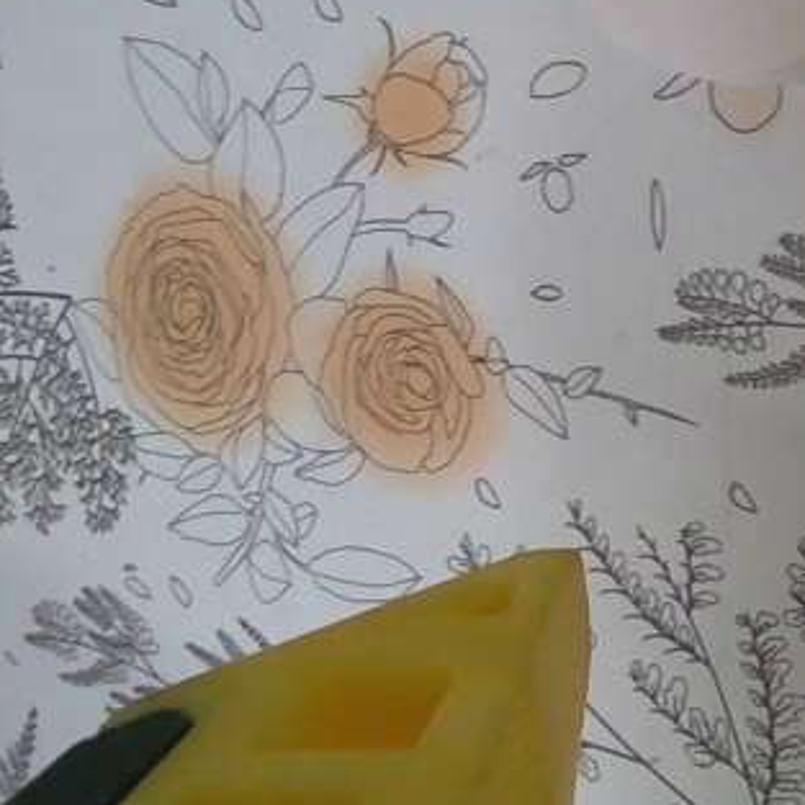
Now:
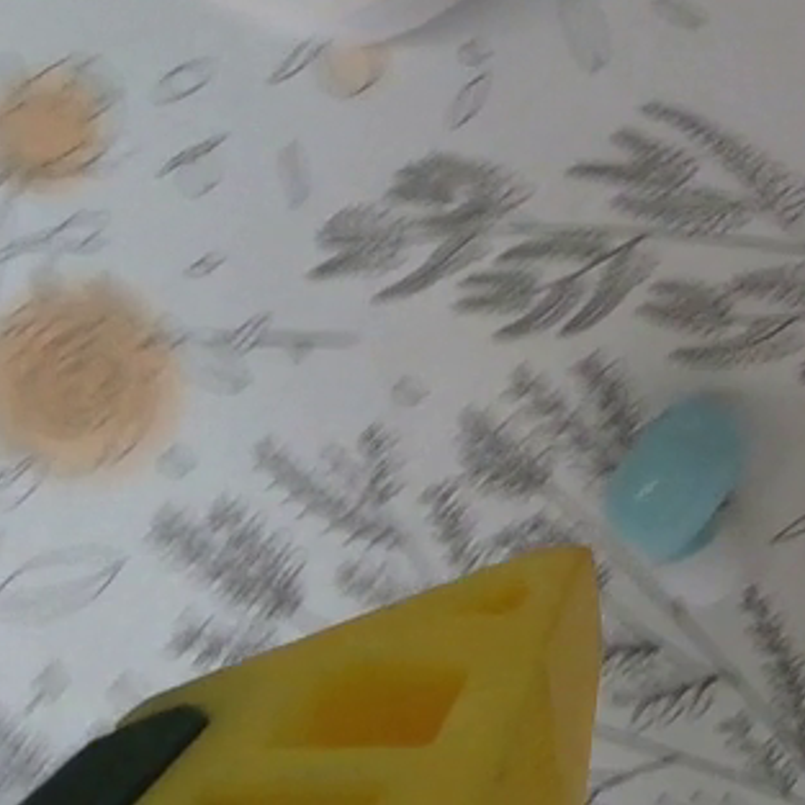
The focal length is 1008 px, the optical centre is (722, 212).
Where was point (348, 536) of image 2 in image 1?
[651, 631]
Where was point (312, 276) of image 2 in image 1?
[659, 336]
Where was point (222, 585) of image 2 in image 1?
hidden
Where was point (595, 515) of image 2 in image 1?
out of view
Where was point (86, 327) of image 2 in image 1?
[423, 326]
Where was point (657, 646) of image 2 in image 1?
out of view
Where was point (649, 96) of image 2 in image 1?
out of view
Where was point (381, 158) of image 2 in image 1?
[763, 216]
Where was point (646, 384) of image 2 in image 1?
out of view
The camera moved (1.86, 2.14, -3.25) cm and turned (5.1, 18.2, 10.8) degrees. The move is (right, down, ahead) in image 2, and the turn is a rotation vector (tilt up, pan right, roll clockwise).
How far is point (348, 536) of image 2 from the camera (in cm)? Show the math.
In image 1: (651, 631)
Lens distortion: small
Without the rotation = (651, 631) rotated by (-5.1, -18.2, -10.8) degrees = (403, 811)
Shift in y = 811 - 536 = 275 px
Pixels from centre = 811 - 212 = 599 px
Depth = (focal length · move down - pixels from centre · move ahead) / shift = (1008 · 2.14 - 599 · (-3.25)) / 275 = (2157.12 - (-1946.75)) / 275 = 4103.87 / 275 = 14.9 cm
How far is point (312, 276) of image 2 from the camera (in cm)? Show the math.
In image 1: (659, 336)
Lens distortion: small
Without the rotation = (659, 336) rotated by (-5.1, -18.2, -10.8) degrees = (354, 483)
Shift in y = 483 - 276 = 207 px
Pixels from centre = 483 - 212 = 271 px
Depth = (focal length · move down - pixels from centre · move ahead) / shift = (1008 · 2.14 - 271 · (-3.25)) / 207 = (2157.12 - (-880.75)) / 207 = 3037.87 / 207 = 14.7 cm
